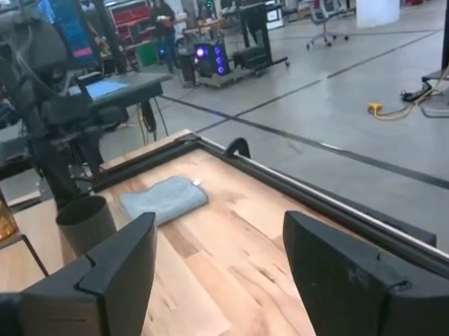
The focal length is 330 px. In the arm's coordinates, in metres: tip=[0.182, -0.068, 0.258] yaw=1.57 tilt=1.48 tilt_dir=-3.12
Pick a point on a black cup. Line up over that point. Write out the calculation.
Black cup: pixel (96, 225)
Where the gripper would land: below the picture
Error right in the picture ≈ -0.178 m
Error up in the picture ≈ 0.285 m
Picture right, in the arm's axes = (cos(yaw), sin(yaw)) = (cos(1.57), sin(1.57)) = (0.001, 1.000)
Picture up, in the arm's axes = (-sin(yaw), cos(yaw)) = (-1.000, 0.001)
Move = error right * picture right + error up * picture up = -0.178 * (0.001, 1.000) + 0.285 * (-1.000, 0.001) = (-0.285, -0.178) m
Goal = tip + move = (0.182, -0.068) + (-0.285, -0.178) = (-0.103, -0.246) m
Distance to move = sqrt((-0.285)^2 + (-0.178)^2) = 0.336 m
Lined up to begin with (within 0.02 m)? 0.336 >= 0.02, so no
